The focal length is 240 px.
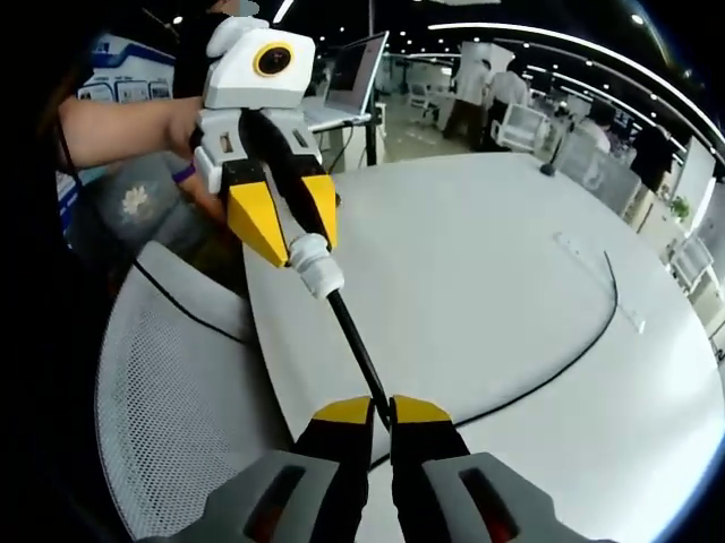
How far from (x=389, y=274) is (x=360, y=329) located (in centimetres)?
9.8

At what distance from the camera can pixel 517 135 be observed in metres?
2.00

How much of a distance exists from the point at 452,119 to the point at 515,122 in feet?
4.42

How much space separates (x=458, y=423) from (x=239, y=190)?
271 mm

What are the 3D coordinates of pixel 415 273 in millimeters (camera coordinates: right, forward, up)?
(61, 347, 12)

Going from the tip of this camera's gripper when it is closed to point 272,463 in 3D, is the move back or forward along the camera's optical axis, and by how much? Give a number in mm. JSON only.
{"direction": "back", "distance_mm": 77}

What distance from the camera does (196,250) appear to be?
0.59m

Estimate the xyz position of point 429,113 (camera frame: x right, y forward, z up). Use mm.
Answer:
(1059, 3593, 3133)

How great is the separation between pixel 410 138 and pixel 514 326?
3.75 metres

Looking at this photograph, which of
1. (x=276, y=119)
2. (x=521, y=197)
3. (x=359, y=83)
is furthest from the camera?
(x=521, y=197)

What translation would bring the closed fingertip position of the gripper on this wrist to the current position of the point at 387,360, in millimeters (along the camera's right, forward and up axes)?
(13, 134, -27)

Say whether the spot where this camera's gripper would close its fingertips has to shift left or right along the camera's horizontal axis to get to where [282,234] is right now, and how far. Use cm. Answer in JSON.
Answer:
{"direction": "left", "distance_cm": 4.9}

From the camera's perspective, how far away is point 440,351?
26.6cm

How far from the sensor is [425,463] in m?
0.05

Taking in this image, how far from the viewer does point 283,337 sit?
10.87 inches

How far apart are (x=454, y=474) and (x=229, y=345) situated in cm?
28.4

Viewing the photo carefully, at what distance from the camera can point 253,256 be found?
1.221 feet

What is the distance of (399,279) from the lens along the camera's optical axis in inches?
13.31

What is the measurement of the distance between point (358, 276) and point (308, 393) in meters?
0.17

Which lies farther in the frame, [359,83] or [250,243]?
[359,83]

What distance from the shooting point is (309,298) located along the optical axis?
0.32 metres

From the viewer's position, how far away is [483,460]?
0.05 m

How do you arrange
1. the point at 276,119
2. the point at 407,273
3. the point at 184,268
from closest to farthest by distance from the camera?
the point at 276,119 < the point at 184,268 < the point at 407,273

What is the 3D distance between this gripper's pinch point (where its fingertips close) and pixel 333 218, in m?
0.10

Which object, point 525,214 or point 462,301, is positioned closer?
point 462,301

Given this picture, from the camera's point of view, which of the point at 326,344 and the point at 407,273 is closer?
the point at 326,344

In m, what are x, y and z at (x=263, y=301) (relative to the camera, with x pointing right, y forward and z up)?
(-0.153, 0.310, -0.028)
